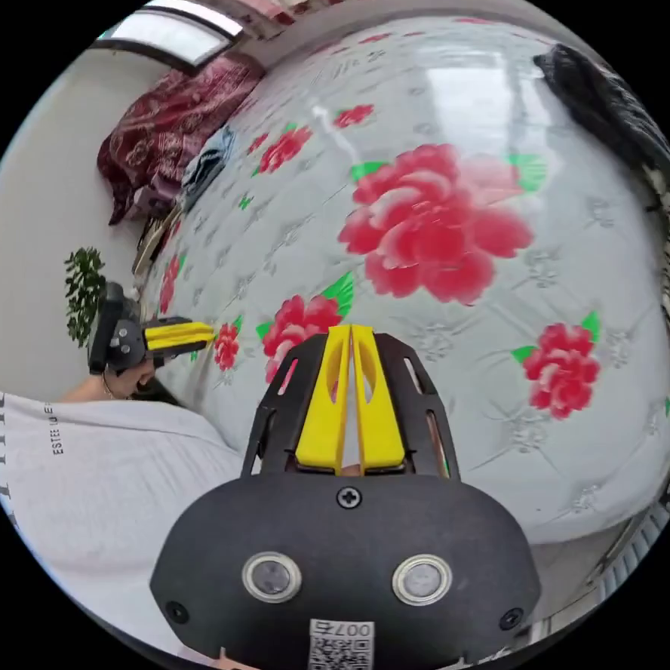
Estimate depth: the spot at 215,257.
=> ~44.5 cm
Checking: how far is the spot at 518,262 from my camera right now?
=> ~15.3 cm
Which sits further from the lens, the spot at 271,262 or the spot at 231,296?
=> The spot at 231,296
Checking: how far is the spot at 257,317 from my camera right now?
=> ~32.8 cm
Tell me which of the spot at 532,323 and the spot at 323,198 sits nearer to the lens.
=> The spot at 532,323
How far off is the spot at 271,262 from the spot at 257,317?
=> ~9.2 cm
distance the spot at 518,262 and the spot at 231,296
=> ~44.2 cm
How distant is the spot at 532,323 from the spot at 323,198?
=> ~31.8 cm
